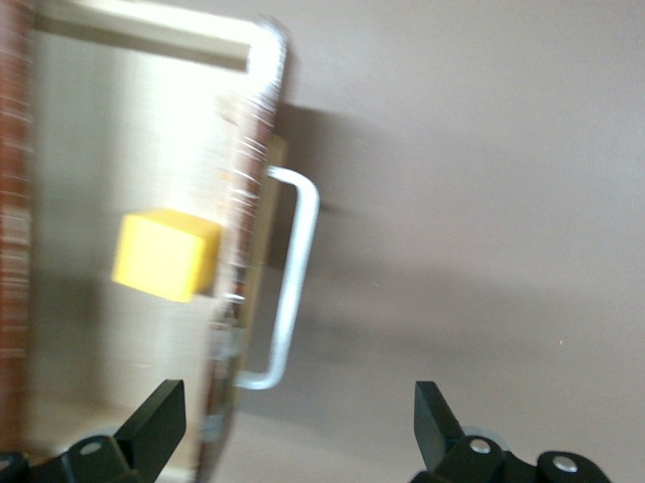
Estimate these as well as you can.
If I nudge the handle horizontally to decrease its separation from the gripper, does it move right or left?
right
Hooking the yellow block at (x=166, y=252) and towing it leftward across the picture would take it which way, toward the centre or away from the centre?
away from the centre
